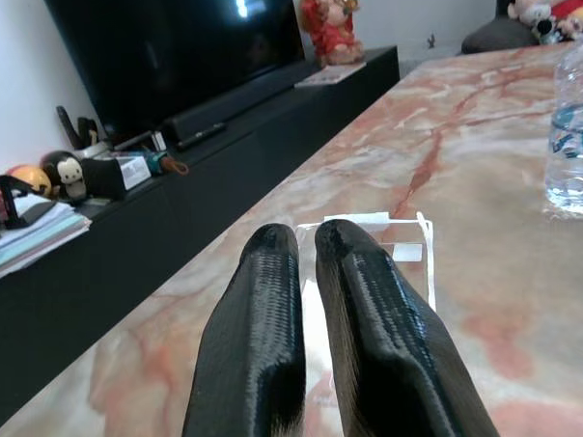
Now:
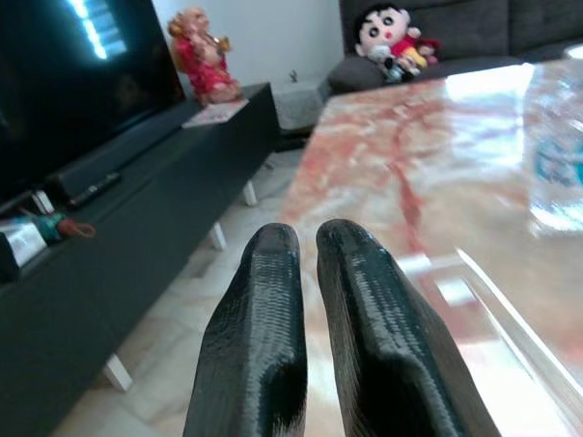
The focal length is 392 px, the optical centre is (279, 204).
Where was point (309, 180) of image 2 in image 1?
[348, 138]
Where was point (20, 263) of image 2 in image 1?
[128, 187]
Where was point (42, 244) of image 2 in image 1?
[148, 174]
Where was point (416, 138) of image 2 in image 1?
[482, 105]
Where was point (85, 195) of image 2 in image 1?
[191, 139]
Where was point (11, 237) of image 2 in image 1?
[123, 165]
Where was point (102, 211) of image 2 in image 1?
[200, 154]
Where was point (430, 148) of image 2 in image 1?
[490, 116]
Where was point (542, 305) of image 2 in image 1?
[484, 282]
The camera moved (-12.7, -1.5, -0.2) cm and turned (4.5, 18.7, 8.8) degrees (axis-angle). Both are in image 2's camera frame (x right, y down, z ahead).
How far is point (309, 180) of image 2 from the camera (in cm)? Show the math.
Same point in image 1: (348, 138)
Lens distortion: small
Corrected for the turn = (348, 138) rotated by (-4.5, -18.7, -8.8) degrees = (211, 170)
Parallax in x = 211 - 309 = -98 px
Pixels from centre = 211 - 279 = -68 px
Depth = (focal length * move right - pixels from centre * move ahead) / parallax = (392 * (-12.7) - (-68) * (-0.2)) / (-98) = (-4978.4 - 13.6) / (-98) = -4992 / (-98) = 50.9 cm
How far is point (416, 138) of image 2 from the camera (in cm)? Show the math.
Same point in image 1: (482, 105)
Lens distortion: small
Corrected for the turn = (482, 105) rotated by (-4.5, -18.7, -8.8) degrees = (324, 128)
Parallax in x = 324 - 416 = -92 px
Pixels from centre = 324 - 279 = 45 px
Depth = (focal length * move right - pixels from centre * move ahead) / parallax = (392 * (-12.7) - 45 * (-0.2)) / (-92) = (-4978.4 - (-9)) / (-92) = -4969.4 / (-92) = 54.0 cm
